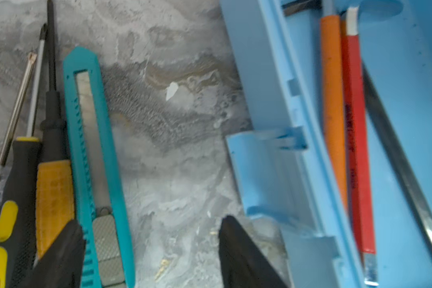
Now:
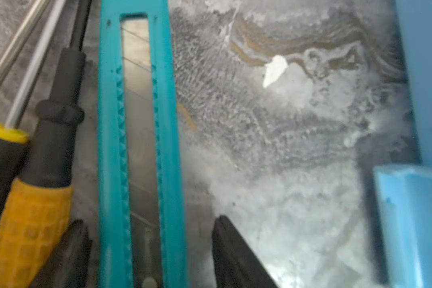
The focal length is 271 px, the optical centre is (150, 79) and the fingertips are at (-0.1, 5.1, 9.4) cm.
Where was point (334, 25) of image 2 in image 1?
[202, 62]
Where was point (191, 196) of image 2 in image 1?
[131, 165]
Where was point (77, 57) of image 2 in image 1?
[55, 94]
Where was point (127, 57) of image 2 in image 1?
[80, 93]
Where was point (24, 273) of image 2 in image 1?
[55, 203]
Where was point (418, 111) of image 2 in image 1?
[247, 103]
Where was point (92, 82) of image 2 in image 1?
[64, 107]
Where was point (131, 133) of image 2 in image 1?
[86, 133]
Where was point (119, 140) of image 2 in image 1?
[79, 137]
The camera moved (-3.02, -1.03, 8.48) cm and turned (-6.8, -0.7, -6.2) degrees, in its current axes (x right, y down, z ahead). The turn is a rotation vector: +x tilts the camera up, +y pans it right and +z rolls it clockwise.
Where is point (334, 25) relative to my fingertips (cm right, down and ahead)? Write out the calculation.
In image 1: (202, 62)
Lens distortion: small
Without the rotation = (202, 62) rotated by (6.8, 0.7, 6.2) degrees = (209, 35)
Parallax in x = 209 - 334 = -125 px
Pixels from centre = 209 - 150 = 59 px
Depth = (focal length * move right - pixels from centre * move ahead) / parallax = (271 * (-3.02) - 59 * 8.48) / (-125) = (-818.42 - 500.32) / (-125) = -1318.74 / (-125) = 10.5 cm
Right of the camera: about 7.2 cm
Down from the camera: about -2.0 cm
From the fingertips = (right, down, depth) - fingertips = (7.2, -2.0, 10.5) - (-0.1, 5.1, 9.4) = (7.3, -7.1, 1.1) cm
Between the fingers? no
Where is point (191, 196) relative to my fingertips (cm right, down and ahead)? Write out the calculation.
In image 1: (131, 165)
Lens distortion: small
Without the rotation = (131, 165) rotated by (6.8, 0.7, 6.2) degrees = (128, 128)
Parallax in y = 128 - 196 = -68 px
Pixels from centre = 128 - 79 = 49 px
Depth = (focal length * move down - pixels from centre * move ahead) / parallax = (271 * (-1.03) - 49 * 8.48) / (-68) = (-279.13 - 415.52) / (-68) = -694.65 / (-68) = 10.2 cm
Right of the camera: about 1.5 cm
Down from the camera: about 4.1 cm
From the fingertips = (right, down, depth) - fingertips = (1.5, 4.1, 10.2) - (-0.1, 5.1, 9.4) = (1.6, -1.0, 0.8) cm
Between the fingers? maybe
